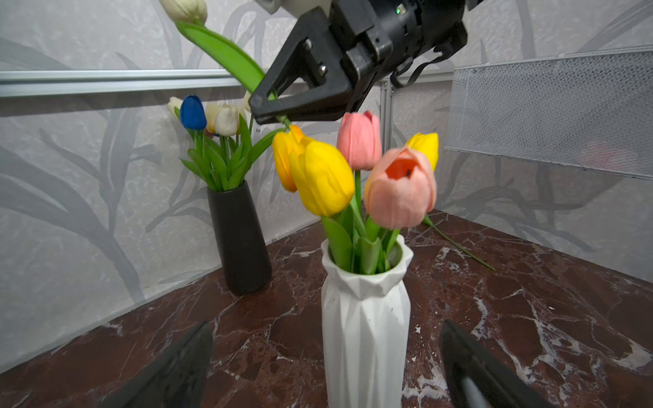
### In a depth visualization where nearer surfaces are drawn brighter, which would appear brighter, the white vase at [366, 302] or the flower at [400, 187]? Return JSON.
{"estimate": "the flower"}

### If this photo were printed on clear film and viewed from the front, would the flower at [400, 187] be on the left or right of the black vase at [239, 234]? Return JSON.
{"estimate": "right"}

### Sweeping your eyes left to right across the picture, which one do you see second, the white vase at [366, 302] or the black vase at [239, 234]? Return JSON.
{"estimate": "the white vase"}

